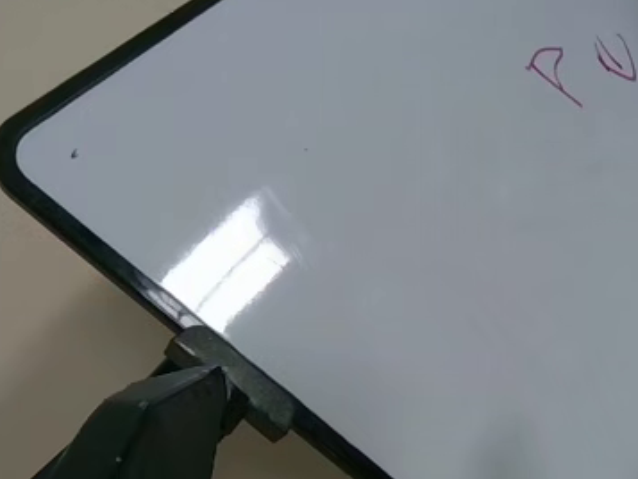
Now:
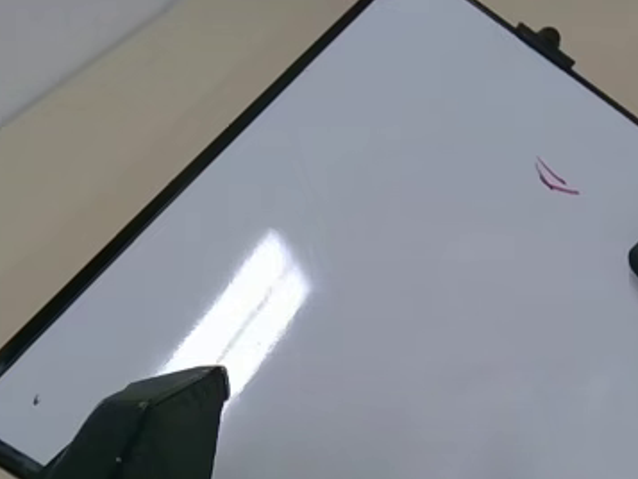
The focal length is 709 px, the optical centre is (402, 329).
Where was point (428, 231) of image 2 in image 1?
[478, 82]
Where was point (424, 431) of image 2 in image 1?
[457, 269]
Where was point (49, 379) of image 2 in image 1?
[88, 138]
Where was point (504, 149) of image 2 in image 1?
[561, 22]
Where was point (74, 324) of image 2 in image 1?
[118, 90]
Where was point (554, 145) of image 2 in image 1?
[610, 30]
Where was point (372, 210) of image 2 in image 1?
[426, 49]
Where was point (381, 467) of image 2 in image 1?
[412, 293]
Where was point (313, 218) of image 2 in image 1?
[367, 44]
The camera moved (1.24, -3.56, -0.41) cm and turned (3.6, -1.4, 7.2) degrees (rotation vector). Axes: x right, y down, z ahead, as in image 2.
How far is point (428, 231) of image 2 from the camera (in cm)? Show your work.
Same point in image 1: (478, 82)
Lens distortion: small
With the camera's turn undone = (478, 82) rotated by (-3.6, 1.4, -7.2) degrees = (466, 122)
Parallax in y = 122 - 231 = -109 px
Pixels from centre = 122 - 329 = -207 px
Depth = (focal length * move down - pixels from centre * move ahead) / parallax = (709 * (-3.56) - (-207) * (-0.41)) / (-109) = (-2524.04 - 84.87) / (-109) = -2608.91 / (-109) = 23.9 cm
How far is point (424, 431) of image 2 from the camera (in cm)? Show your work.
Same point in image 1: (457, 269)
Lens distortion: small
With the camera's turn undone = (457, 269) rotated by (-3.6, 1.4, -7.2) degrees = (469, 306)
Parallax in y = 306 - 431 = -125 px
Pixels from centre = 306 - 329 = -23 px
Depth = (focal length * move down - pixels from centre * move ahead) / parallax = (709 * (-3.56) - (-23) * (-0.41)) / (-125) = (-2524.04 - 9.43) / (-125) = -2533.47 / (-125) = 20.3 cm
